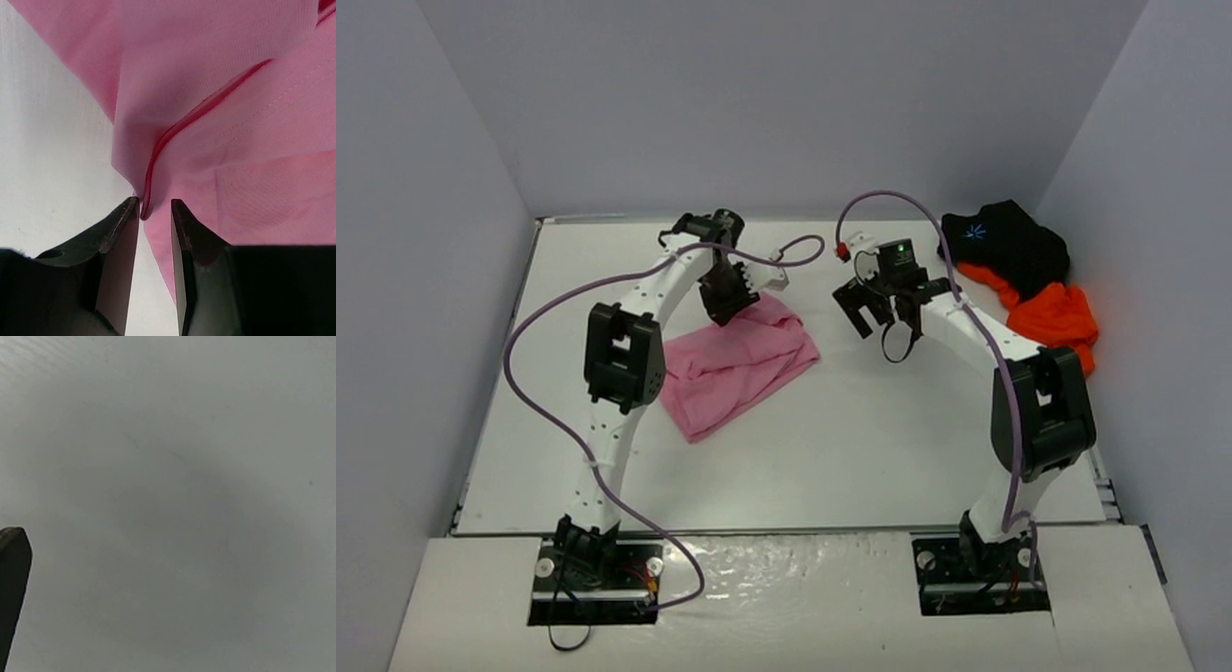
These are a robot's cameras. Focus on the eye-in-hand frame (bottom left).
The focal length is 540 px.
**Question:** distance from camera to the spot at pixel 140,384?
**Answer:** 9.1 inches.

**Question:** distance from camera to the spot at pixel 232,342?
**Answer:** 9.3 inches.

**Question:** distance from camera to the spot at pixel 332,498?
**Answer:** 10.5 inches.

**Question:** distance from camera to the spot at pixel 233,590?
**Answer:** 10.3 inches.

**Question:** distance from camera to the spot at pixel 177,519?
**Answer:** 9.7 inches.

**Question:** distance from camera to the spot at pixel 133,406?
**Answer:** 9.1 inches.

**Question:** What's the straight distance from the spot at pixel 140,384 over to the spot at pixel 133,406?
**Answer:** 0.4 inches.

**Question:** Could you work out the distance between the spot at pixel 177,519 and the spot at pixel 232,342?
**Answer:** 3.3 inches.

